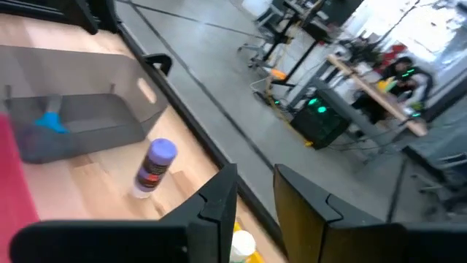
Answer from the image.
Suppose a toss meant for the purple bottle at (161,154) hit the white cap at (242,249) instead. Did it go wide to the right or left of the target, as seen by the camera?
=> right
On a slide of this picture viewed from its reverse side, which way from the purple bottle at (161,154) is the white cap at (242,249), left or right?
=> left
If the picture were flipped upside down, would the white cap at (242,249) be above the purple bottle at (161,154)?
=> yes
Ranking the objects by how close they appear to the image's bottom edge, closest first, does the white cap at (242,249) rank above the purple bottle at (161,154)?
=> yes
